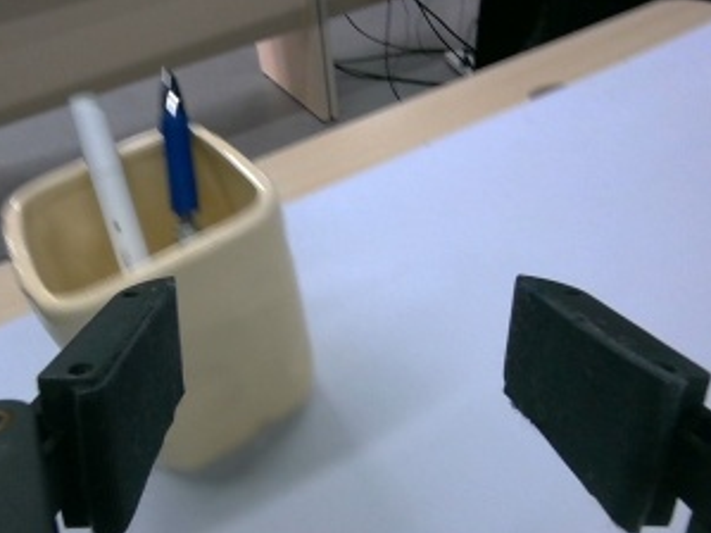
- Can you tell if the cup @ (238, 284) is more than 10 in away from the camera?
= Nope
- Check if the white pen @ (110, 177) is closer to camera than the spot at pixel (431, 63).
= Yep
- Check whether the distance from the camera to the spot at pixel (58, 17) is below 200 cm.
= Yep
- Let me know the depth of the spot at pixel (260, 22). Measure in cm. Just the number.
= 147.7
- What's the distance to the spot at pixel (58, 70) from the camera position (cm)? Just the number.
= 127.7
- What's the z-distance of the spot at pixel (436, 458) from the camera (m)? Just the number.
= 0.216
